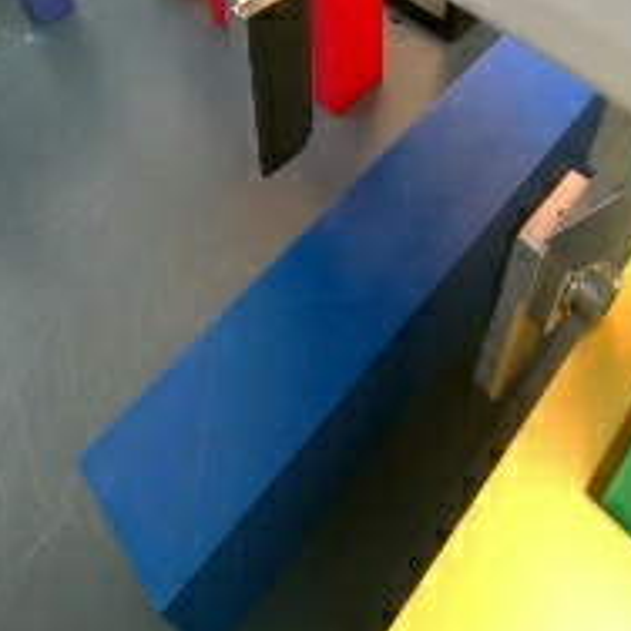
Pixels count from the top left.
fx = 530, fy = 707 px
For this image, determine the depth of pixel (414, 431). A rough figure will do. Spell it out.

sixteen centimetres

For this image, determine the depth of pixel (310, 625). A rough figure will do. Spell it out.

fourteen centimetres

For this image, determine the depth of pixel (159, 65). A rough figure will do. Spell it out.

twenty-six centimetres

